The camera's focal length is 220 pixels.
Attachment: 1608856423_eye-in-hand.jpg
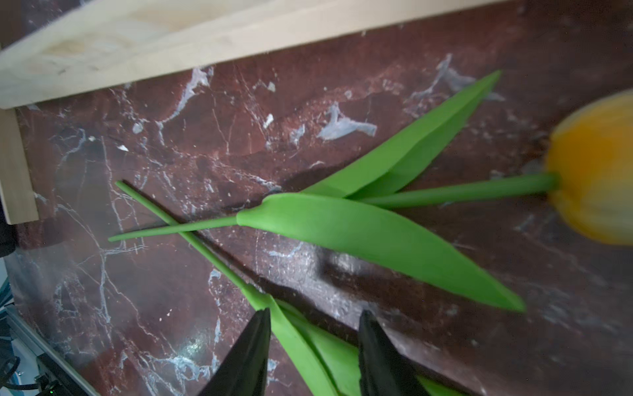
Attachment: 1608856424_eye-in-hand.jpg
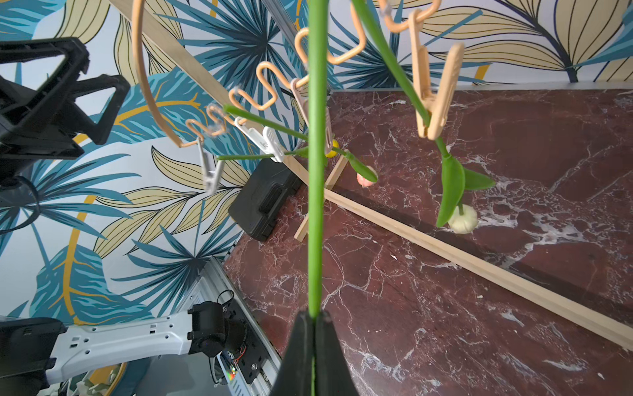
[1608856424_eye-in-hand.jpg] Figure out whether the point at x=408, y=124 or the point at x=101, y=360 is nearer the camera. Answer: The point at x=101, y=360.
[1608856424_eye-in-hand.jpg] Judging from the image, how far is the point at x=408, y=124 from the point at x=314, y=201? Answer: 58.8 cm.
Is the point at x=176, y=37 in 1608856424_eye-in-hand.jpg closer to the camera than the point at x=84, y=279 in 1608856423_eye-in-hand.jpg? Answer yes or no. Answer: No.
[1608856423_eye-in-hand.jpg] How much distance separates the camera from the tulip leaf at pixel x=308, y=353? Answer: 10.8 cm.
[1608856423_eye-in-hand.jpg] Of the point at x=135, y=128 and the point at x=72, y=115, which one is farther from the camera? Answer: The point at x=72, y=115.
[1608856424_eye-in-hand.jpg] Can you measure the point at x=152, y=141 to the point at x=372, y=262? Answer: 62.1 cm.
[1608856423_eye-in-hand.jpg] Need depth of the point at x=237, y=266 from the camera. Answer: 14.0 cm.
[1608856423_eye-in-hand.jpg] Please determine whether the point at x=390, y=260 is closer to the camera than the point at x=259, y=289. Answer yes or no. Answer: Yes.
